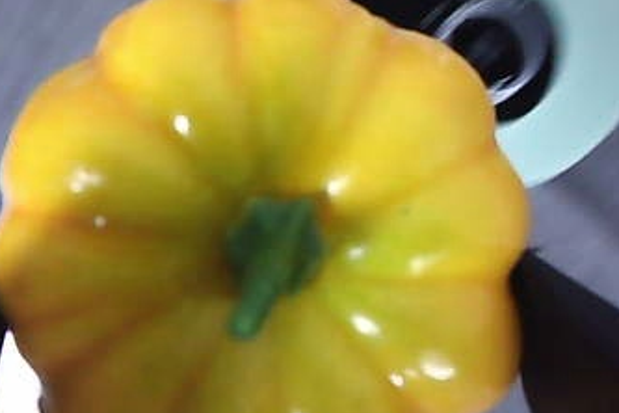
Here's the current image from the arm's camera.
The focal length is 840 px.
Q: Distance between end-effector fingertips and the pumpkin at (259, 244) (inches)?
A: About 1.0 inches.
